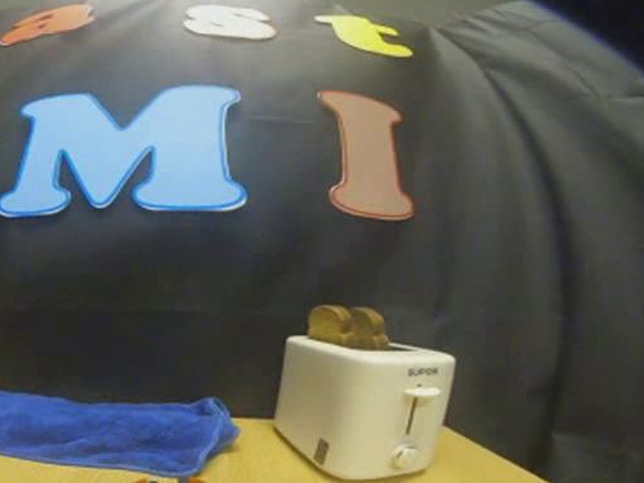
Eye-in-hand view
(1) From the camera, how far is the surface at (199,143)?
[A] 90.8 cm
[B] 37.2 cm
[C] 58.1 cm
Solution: C
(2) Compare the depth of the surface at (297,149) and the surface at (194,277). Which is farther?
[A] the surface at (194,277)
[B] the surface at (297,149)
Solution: B
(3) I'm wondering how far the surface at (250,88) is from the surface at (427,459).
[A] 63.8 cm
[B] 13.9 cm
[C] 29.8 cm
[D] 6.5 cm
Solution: A
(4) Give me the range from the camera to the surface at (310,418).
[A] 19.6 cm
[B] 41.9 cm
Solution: B
